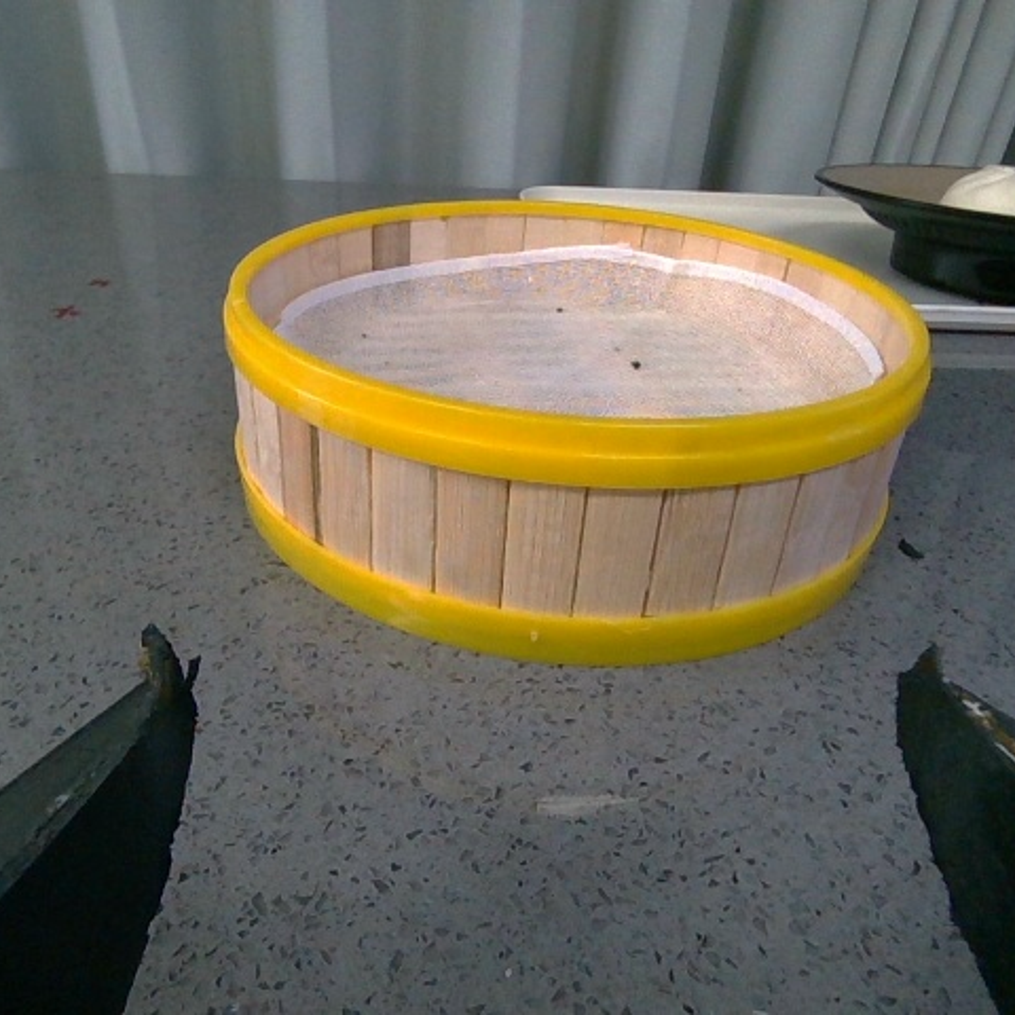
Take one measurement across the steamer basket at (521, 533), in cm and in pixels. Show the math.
Real size ≈ 17.6 cm
Edges: (239, 412), (896, 453)
Apparent size = sqrt((896 - 239)^2 + (453 - 412)^2) = 658 px
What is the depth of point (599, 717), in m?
0.20
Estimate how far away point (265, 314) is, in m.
0.27
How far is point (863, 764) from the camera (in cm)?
18.9
